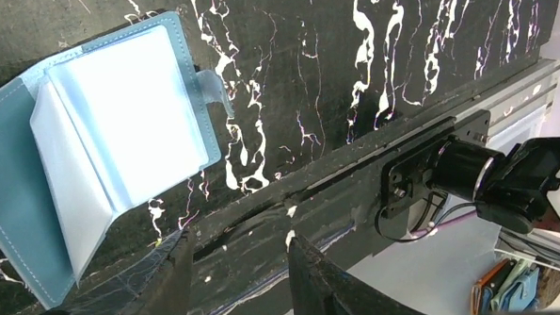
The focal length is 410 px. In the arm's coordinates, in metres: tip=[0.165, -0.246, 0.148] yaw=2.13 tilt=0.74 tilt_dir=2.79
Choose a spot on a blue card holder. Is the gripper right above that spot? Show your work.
Blue card holder: at (37, 161)
Spot straight below the gripper: (116, 147)
Error right in the picture ≈ -0.046 m
Error up in the picture ≈ 0.005 m (as if seen from straight overhead; perspective puts the point's pixel below the landing spot)
Picture right, in the arm's axes = (cos(yaw), sin(yaw)) = (cos(2.13), sin(2.13)) = (-0.531, 0.848)
Picture up, in the arm's axes = (-sin(yaw), cos(yaw)) = (-0.848, -0.531)
Move = error right · picture right + error up · picture up = -0.046 · (-0.531, 0.848) + 0.005 · (-0.848, -0.531) = (0.020, -0.042) m
Target = tip + move = (0.165, -0.246) + (0.020, -0.042) = (0.185, -0.288) m
Distance to move = √(0.020² + (-0.042)²) = 0.047 m
Lined up (within 0.02 m)? 0.047 ≥ 0.02, so no
